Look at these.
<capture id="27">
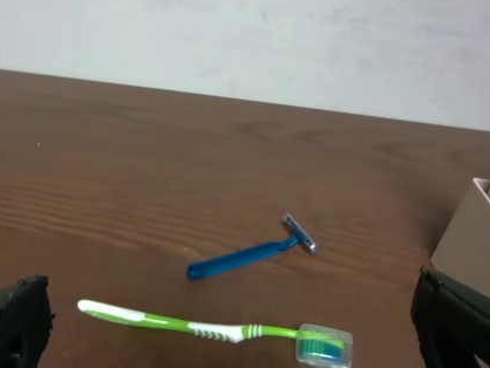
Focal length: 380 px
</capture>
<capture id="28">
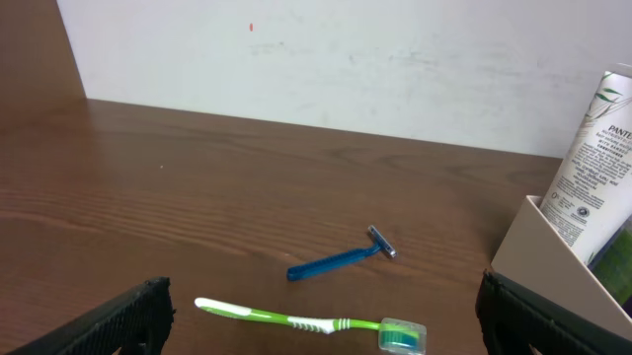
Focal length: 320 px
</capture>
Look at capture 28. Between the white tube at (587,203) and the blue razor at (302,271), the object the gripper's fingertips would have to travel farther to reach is the white tube.
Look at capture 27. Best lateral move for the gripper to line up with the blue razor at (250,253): right.
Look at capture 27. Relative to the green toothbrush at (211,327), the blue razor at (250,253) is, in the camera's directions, 31 millimeters to the right, 34 millimeters up and 67 millimeters forward.
